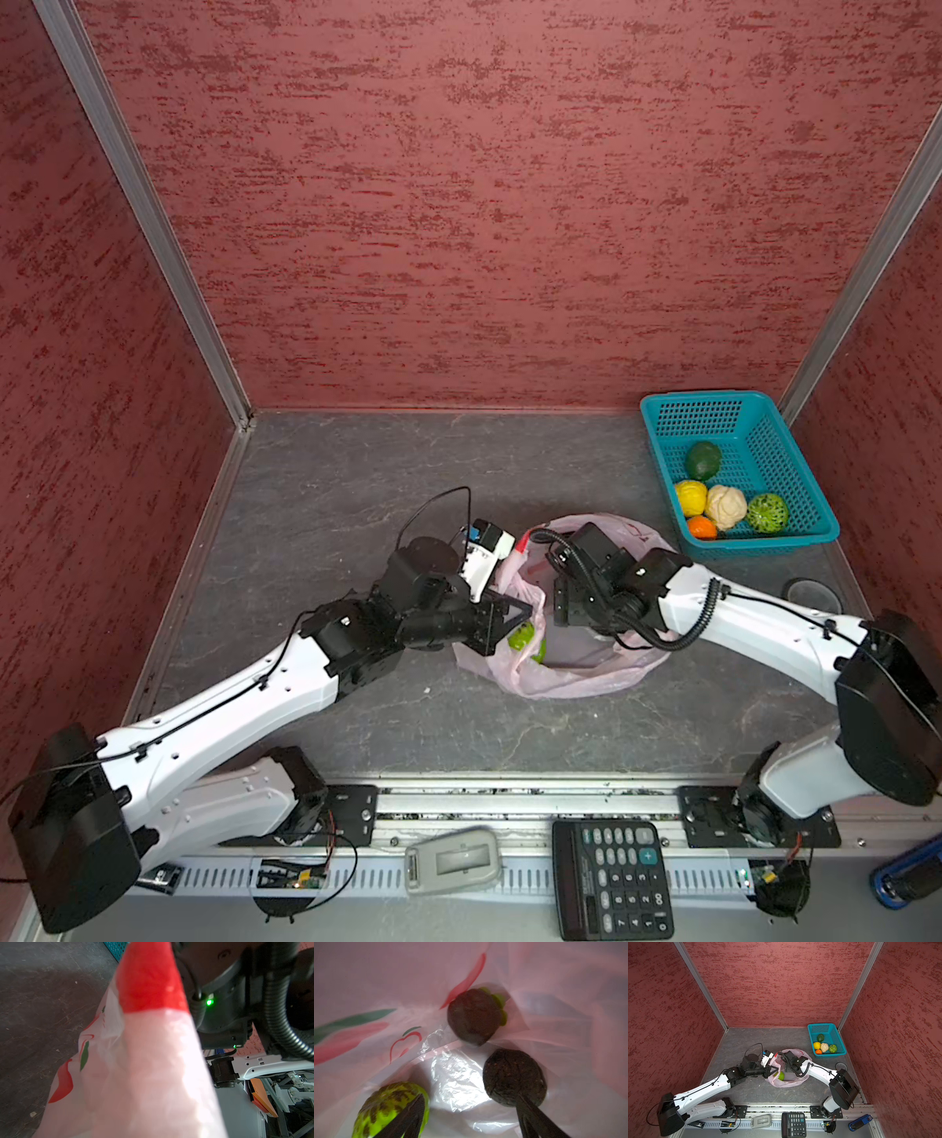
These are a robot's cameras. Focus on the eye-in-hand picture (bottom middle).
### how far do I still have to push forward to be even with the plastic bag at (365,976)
13.3 centimeters

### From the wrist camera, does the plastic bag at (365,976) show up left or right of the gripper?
left

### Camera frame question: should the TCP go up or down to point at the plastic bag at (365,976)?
up

